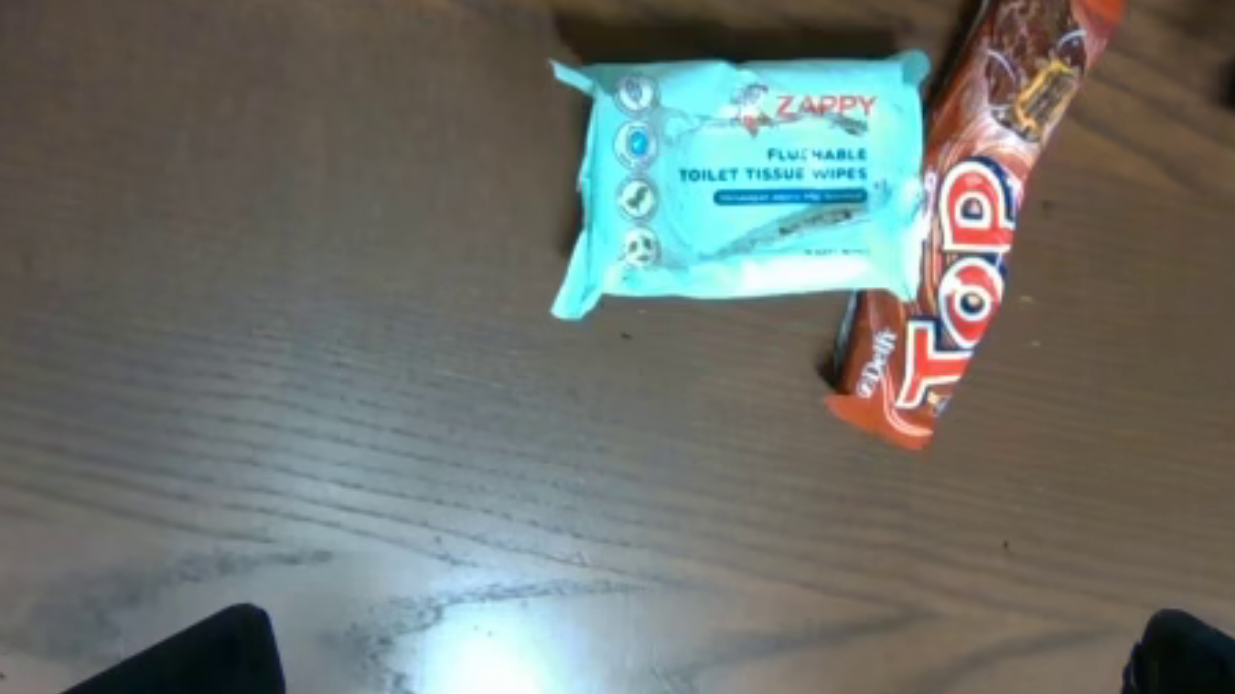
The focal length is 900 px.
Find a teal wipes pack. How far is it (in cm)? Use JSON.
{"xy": [750, 160], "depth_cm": 27.4}
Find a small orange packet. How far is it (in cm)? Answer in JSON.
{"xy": [1055, 9], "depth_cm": 29.0}
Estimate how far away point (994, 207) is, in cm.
29.7
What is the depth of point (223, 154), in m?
0.27
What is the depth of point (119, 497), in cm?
28.1
